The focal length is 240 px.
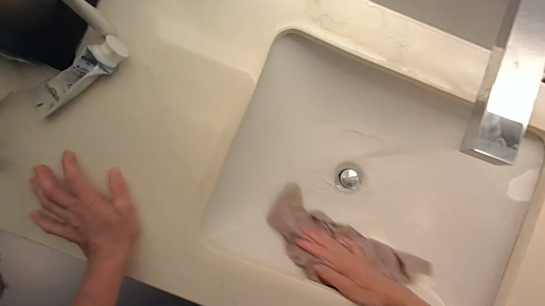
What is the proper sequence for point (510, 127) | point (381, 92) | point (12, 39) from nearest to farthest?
point (510, 127)
point (12, 39)
point (381, 92)

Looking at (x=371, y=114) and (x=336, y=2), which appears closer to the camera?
(x=336, y=2)

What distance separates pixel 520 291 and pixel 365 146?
1.035 ft

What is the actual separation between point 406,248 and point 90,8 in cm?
61.3

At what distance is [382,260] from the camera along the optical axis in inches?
16.20

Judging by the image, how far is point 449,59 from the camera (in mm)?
342

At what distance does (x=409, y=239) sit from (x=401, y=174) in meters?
0.125

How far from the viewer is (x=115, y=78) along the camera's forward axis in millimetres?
334

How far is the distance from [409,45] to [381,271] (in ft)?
1.175

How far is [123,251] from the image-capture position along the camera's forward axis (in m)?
0.307

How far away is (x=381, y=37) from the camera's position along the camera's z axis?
34.6 centimetres

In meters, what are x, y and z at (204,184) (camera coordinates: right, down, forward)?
(-0.098, 0.046, 0.344)

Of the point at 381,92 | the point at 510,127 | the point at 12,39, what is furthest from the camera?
the point at 381,92

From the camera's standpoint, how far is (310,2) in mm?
345

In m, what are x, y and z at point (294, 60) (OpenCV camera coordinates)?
(0.036, -0.154, 0.392)

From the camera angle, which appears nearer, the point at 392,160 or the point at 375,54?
the point at 375,54

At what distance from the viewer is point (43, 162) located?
0.415 meters

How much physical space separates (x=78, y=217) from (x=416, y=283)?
537 millimetres

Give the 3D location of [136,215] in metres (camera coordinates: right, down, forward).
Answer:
(-0.185, 0.086, 0.321)

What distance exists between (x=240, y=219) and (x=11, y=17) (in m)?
0.420

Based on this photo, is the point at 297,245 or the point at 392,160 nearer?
the point at 297,245

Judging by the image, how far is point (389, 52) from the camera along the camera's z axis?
0.348 meters

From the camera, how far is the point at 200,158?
0.342 metres
